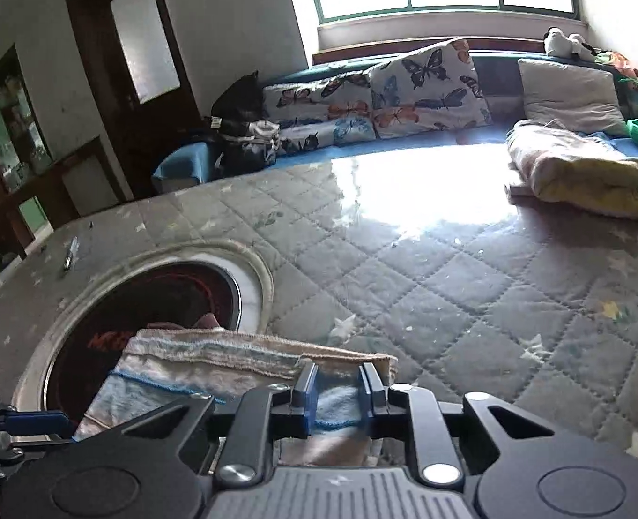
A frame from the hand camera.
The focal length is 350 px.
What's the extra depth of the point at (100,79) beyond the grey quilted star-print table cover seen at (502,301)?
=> 1.844 m
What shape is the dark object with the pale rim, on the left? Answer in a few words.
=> Round, like a disc
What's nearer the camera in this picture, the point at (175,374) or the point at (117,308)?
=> the point at (175,374)
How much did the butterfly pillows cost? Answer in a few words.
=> Can't tell from the photo
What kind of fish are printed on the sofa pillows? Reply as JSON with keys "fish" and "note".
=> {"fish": null, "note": "The printed pillows show butterflies, not fish."}
